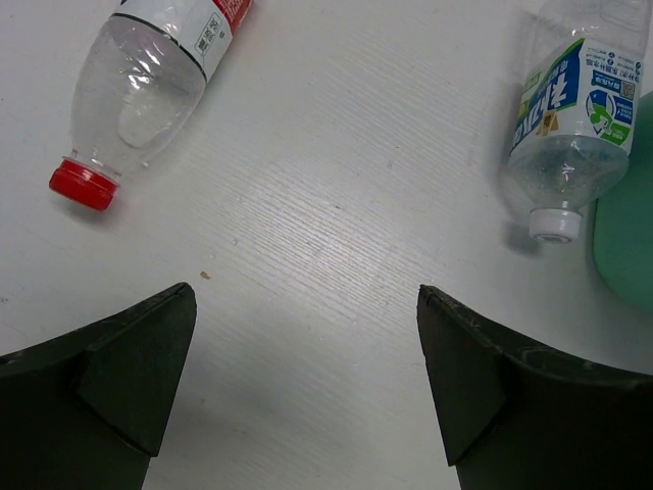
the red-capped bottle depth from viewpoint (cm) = 23.0
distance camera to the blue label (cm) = 25.2
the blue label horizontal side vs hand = right
